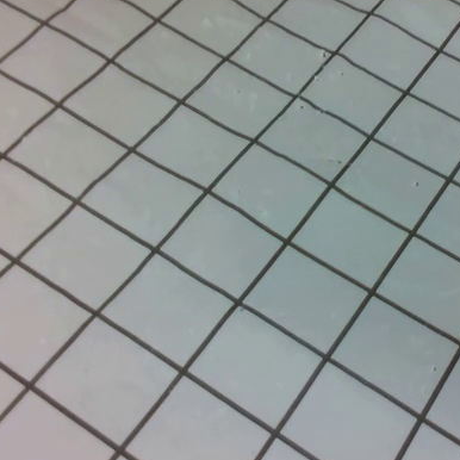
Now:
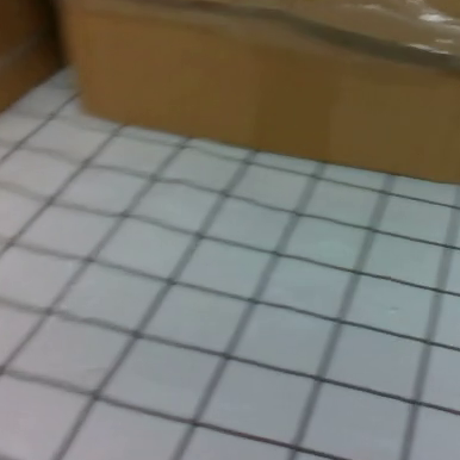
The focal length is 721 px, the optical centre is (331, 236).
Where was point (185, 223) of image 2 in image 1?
[427, 35]
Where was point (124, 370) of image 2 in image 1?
[352, 169]
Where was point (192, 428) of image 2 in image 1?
[405, 238]
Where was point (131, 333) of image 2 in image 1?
[363, 136]
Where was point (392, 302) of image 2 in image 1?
out of view
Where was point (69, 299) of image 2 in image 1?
[312, 90]
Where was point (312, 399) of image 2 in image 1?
out of view
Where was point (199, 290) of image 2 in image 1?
[430, 108]
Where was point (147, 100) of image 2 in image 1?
out of view
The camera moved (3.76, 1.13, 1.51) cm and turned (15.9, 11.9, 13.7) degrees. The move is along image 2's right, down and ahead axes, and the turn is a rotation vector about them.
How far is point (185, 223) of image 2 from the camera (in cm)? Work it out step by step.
Match in image 1: (427, 35)
Lens distortion: small
With the camera's turn undone = (427, 35) rotated by (-15.9, -11.9, -13.7) degrees = (251, 240)
Disparity in x = 251 - 185 = 66 px
Pixels from centre = 251 - 331 = -80 px
Depth = (focal length · move right - pixels from centre · move ahead) / disparity = (721 · 3.76 - (-80) · 1.51) / 66 = (2710.96 - (-120.8)) / 66 = 2831.76 / 66 = 42.9 cm
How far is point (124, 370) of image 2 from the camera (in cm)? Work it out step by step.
Match in image 1: (352, 169)
Lens distortion: small
With the camera's turn undone = (352, 169) rotated by (-15.9, -11.9, -13.7) degrees = (208, 385)
Disparity in x = 208 - 124 = 84 px
Pixels from centre = 208 - 331 = -123 px
Depth = (focal length · move right - pixels from centre · move ahead) / disparity = (721 · 3.76 - (-123) · 1.51) / 84 = (2710.96 - (-185.73)) / 84 = 2896.69 / 84 = 34.5 cm
